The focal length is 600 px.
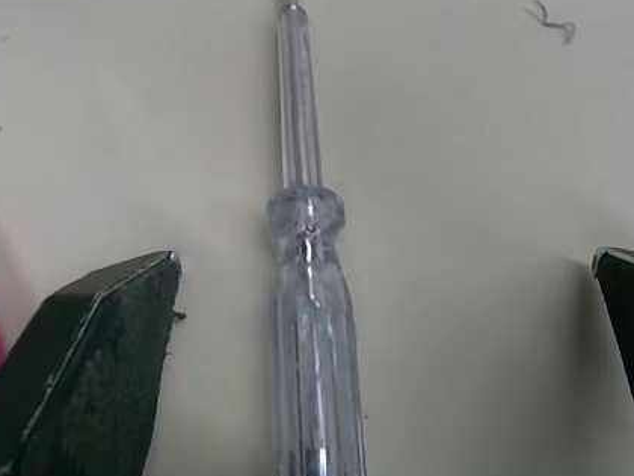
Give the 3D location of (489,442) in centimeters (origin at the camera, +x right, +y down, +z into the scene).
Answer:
(2.7, 3.2, 9.1)

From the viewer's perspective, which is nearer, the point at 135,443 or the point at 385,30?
the point at 135,443

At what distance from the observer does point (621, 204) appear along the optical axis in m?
0.103

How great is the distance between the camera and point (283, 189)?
0.105 m

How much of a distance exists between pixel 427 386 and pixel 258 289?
3.3cm

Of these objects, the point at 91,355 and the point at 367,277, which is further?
the point at 367,277

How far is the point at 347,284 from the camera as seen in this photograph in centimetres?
10.0

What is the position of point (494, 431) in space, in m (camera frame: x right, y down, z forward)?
(0.028, 0.031, 0.091)

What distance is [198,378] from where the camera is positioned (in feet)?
0.318

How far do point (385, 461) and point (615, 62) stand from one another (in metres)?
0.089

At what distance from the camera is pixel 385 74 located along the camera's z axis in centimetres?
11.5

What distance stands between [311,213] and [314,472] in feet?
0.134

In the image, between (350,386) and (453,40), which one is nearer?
(350,386)

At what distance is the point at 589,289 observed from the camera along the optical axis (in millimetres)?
99

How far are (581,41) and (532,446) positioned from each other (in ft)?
0.263

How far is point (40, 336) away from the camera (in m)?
0.067

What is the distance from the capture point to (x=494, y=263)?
0.101 meters
